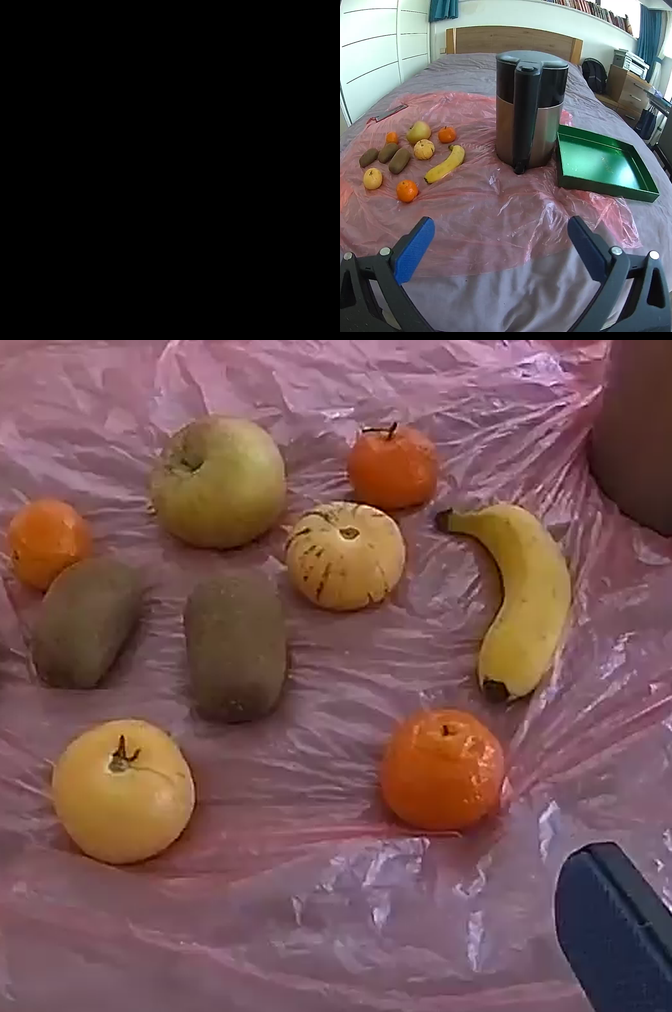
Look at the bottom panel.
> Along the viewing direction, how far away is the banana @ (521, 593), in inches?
The banana @ (521, 593) sits about 13.4 inches away.
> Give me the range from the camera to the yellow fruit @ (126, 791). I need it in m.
0.265 metres, roughly.
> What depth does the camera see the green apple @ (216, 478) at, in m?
I'd say 0.366 metres.
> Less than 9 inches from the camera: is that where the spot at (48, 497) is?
no
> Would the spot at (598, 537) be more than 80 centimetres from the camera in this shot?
no
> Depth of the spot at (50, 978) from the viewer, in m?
Close to 0.229 metres.
